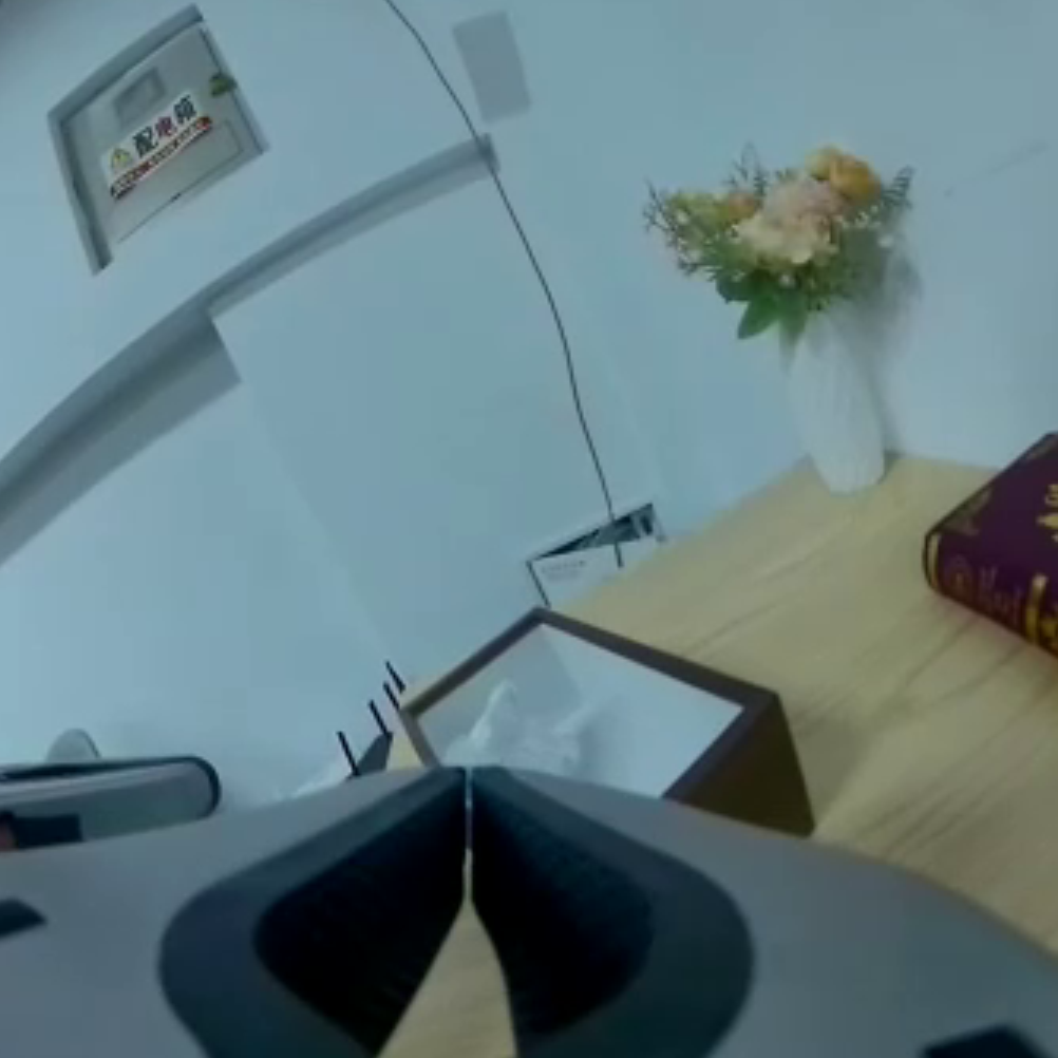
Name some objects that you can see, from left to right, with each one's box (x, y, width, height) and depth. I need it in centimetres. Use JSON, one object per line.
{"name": "brown tissue box", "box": [402, 608, 412, 228], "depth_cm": 24.0}
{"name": "white tissue", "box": [443, 681, 149, 95], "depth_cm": 25.7}
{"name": "flower bouquet", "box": [646, 146, 266, 345], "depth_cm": 29.8}
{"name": "white flower vase", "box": [782, 307, 102, 187], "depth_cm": 35.4}

